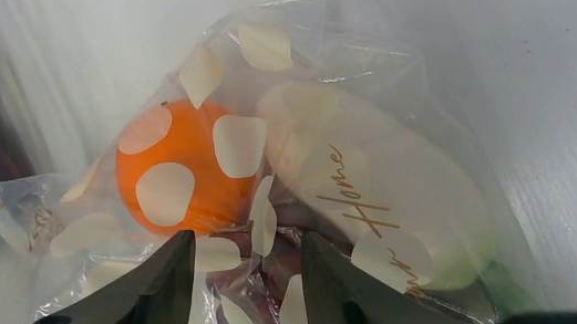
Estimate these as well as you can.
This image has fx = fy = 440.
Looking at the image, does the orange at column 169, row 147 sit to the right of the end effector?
no
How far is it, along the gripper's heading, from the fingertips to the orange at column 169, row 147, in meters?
0.050
